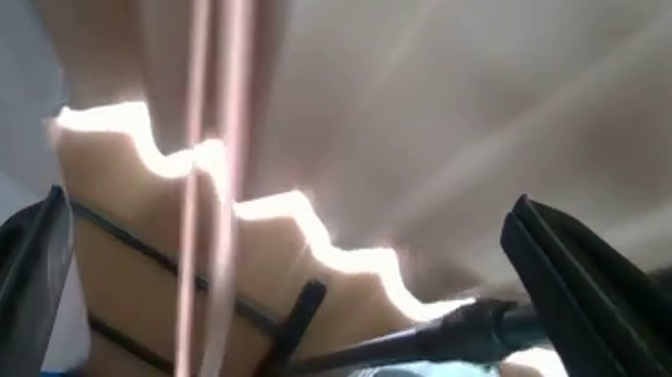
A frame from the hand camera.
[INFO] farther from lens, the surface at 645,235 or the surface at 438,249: The surface at 438,249.
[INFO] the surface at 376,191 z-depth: 35.9 inches.
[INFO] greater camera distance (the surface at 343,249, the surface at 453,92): The surface at 343,249.
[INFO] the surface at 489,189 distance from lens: 30.5 inches.
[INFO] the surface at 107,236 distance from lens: 39.9 inches.
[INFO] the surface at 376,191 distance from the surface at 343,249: 8.9 inches.
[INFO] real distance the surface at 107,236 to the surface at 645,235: 31.6 inches.
